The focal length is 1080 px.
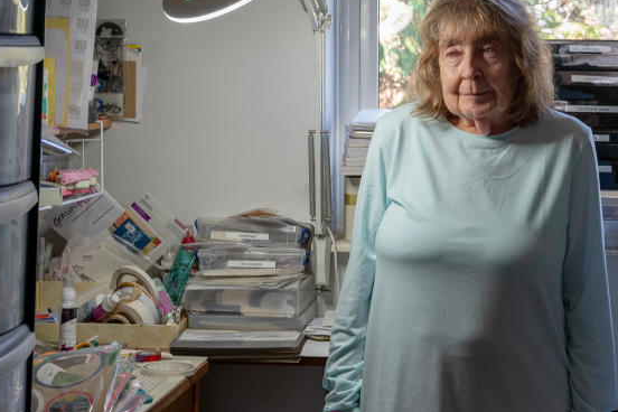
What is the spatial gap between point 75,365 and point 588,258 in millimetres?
859

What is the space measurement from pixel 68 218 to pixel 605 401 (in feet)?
4.66

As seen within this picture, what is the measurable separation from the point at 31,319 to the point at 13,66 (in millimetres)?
381

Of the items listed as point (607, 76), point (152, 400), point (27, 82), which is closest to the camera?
point (27, 82)

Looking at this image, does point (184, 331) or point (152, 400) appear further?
point (184, 331)

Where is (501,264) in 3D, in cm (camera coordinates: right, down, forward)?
(30, 9, 168)

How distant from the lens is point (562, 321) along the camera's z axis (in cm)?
175

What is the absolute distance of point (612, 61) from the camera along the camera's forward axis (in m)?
2.43

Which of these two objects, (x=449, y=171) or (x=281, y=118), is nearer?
(x=449, y=171)

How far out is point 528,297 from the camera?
5.55 ft

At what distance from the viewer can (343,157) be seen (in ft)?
8.88

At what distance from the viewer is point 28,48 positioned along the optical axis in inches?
61.6

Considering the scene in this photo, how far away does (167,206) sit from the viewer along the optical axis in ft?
8.95

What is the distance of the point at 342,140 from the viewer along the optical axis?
9.05 feet

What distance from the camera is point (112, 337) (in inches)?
95.2

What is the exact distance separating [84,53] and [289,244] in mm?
639

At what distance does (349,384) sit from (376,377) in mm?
87

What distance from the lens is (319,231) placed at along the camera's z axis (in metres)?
2.55

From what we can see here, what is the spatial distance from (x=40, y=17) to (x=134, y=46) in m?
1.09

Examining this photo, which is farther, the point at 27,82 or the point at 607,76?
the point at 607,76

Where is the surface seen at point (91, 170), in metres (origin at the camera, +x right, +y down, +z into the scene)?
(-0.49, -0.08, 2.56)

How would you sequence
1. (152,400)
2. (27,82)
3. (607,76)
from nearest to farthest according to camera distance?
(27,82)
(152,400)
(607,76)

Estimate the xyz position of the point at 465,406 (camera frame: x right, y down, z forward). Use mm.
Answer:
(247, 317, 1695)
